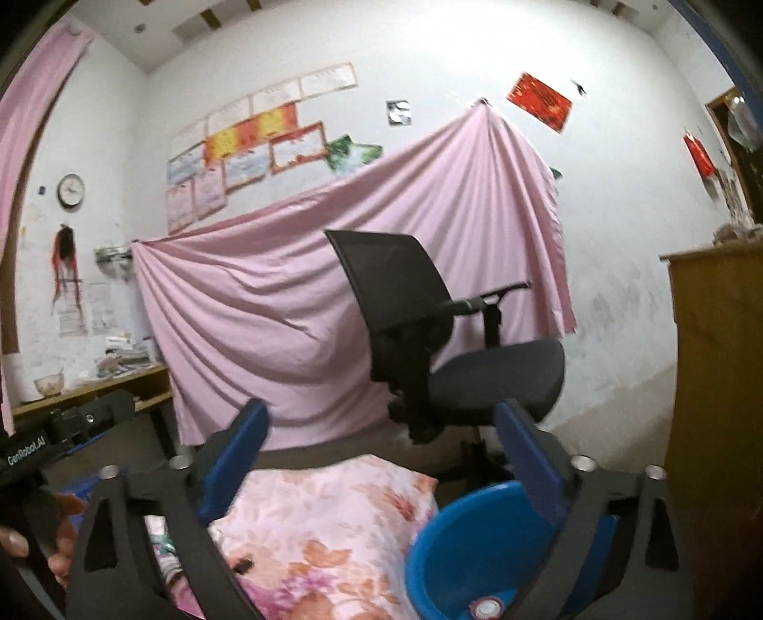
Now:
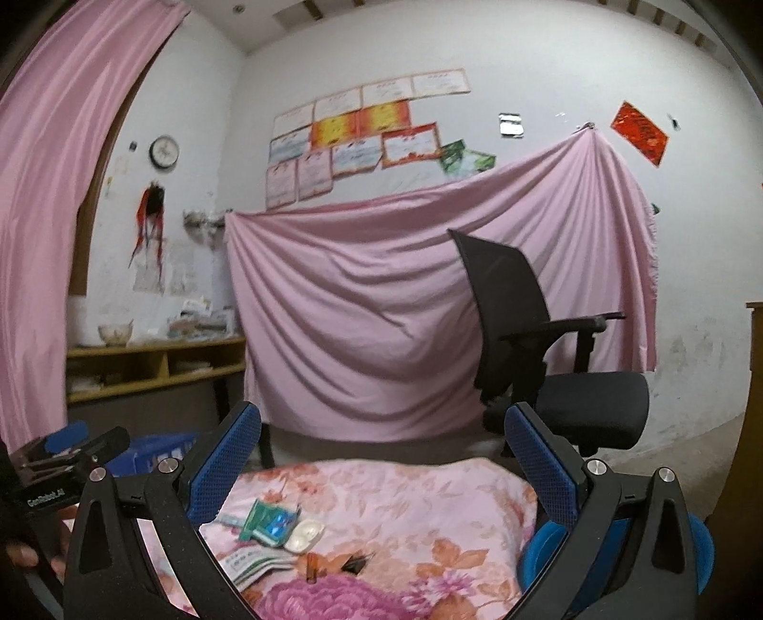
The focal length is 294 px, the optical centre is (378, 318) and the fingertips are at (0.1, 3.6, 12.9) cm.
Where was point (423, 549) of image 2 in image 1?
[297, 550]
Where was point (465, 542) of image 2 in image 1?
[332, 542]
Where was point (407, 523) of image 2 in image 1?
[289, 526]
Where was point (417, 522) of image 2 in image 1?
[297, 525]
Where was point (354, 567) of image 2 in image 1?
[241, 569]
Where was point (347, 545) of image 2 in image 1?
[240, 550]
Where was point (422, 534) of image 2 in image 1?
[299, 536]
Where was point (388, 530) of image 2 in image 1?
[274, 534]
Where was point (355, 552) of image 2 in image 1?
[243, 556]
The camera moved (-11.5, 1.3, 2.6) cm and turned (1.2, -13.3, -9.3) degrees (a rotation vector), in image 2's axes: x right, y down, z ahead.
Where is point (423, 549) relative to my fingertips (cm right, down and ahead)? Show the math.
In image 1: (297, 550)
Lens distortion: too large to triangulate
Depth ~ 22.1 cm
Right of the camera ~ 4.4 cm
Down from the camera ~ 22.8 cm
From the fingertips = (right, down, depth) - fingertips = (4.4, 22.8, 22.1) - (0.1, 3.6, 12.9) = (4.3, 19.2, 9.2) cm
Is that point where the fingertips would close? no
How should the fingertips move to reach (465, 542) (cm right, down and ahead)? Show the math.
In image 1: (332, 542)
Lens distortion: too large to triangulate
Depth ~ 21.8 cm
Right of the camera ~ 8.5 cm
Down from the camera ~ 22.1 cm
From the fingertips = (right, down, depth) - fingertips = (8.5, 22.1, 21.8) - (0.1, 3.6, 12.9) = (8.4, 18.5, 8.9) cm
Is that point where the fingertips would close? no
